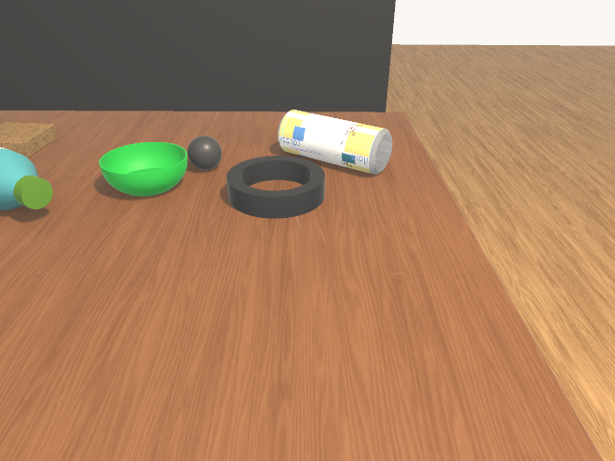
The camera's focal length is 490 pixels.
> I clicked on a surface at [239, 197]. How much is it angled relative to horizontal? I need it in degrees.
89°.
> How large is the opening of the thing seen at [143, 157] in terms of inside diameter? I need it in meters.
0.088 meters.
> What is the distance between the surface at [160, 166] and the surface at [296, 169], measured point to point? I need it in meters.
0.160 meters.
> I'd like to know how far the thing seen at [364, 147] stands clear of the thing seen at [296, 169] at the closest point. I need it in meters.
0.035 meters.
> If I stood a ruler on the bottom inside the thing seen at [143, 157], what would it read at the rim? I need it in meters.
0.028 meters.
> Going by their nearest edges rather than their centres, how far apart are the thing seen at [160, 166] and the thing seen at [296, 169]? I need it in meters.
0.049 meters.
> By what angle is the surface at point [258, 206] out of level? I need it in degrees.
90°.
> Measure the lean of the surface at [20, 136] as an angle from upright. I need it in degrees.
89°.
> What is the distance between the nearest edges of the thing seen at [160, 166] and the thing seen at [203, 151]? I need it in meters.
0.008 meters.
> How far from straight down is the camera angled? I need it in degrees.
59°.
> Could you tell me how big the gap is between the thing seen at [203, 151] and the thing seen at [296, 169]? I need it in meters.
0.040 meters.
